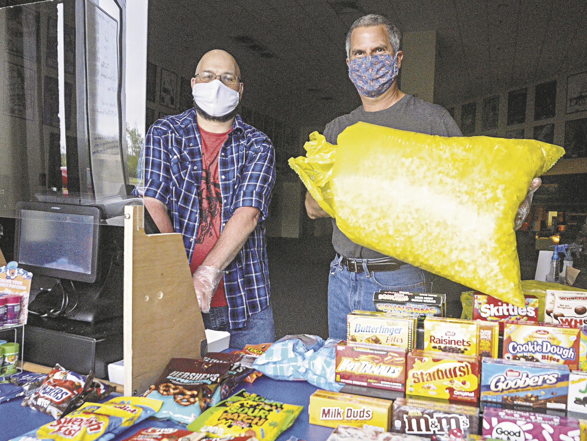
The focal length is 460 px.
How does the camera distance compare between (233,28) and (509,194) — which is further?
(233,28)

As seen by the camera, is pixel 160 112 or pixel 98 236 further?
pixel 160 112

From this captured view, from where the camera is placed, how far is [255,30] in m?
5.27

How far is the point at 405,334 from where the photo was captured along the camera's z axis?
0.84 m

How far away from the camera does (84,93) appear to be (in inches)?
43.0

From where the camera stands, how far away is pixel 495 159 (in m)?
0.80

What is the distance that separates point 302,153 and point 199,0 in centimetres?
696

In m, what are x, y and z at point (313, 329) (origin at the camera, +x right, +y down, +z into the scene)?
(0.18, 0.96, 4.00)

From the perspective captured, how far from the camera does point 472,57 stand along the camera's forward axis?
18.8 ft

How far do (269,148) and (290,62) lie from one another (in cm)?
488

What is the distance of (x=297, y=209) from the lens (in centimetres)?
1215

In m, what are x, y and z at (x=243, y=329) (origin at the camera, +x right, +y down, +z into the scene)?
(-0.19, 0.41, 1.74)

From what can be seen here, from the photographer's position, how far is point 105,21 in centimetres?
105

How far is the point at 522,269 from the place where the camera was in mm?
4947

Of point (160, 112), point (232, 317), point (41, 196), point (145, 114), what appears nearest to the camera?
point (145, 114)

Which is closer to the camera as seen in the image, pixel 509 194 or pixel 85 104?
pixel 509 194

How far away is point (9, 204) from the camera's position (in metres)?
1.32

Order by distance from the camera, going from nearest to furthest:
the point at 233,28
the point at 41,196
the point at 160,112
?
the point at 41,196, the point at 160,112, the point at 233,28

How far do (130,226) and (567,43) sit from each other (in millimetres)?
5853

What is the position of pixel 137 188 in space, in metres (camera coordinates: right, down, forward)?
(-0.36, -0.07, 1.08)

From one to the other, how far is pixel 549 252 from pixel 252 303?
1675mm

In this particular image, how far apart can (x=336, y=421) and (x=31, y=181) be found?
1014 mm

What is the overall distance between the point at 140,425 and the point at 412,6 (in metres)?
4.69
